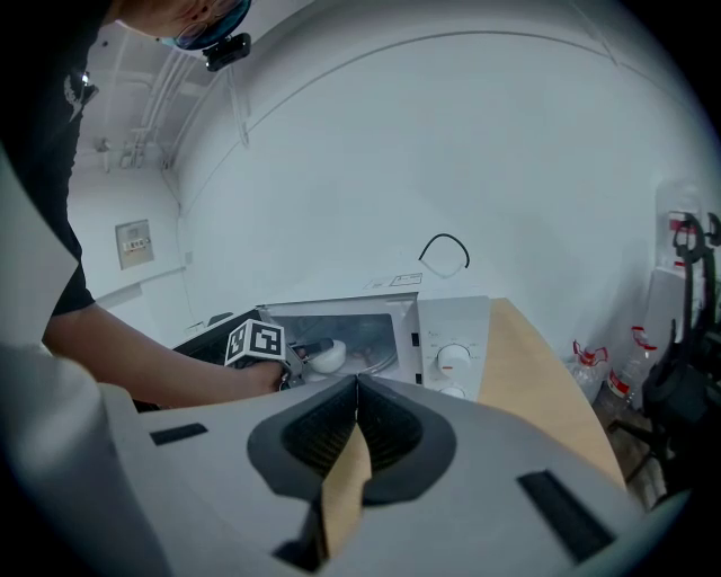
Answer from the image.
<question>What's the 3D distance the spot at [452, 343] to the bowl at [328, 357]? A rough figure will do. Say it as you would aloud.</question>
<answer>Ten inches</answer>
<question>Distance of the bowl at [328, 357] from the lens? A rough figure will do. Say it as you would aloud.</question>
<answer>Thirteen inches</answer>
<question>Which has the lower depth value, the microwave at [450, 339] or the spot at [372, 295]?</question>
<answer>The microwave at [450, 339]</answer>
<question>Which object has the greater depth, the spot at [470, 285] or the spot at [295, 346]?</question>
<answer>The spot at [295, 346]</answer>
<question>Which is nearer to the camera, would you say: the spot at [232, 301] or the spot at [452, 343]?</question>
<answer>The spot at [452, 343]</answer>
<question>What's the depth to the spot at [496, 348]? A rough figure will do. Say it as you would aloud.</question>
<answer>Fourteen inches</answer>
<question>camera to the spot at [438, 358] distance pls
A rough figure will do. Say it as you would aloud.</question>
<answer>Seven inches</answer>
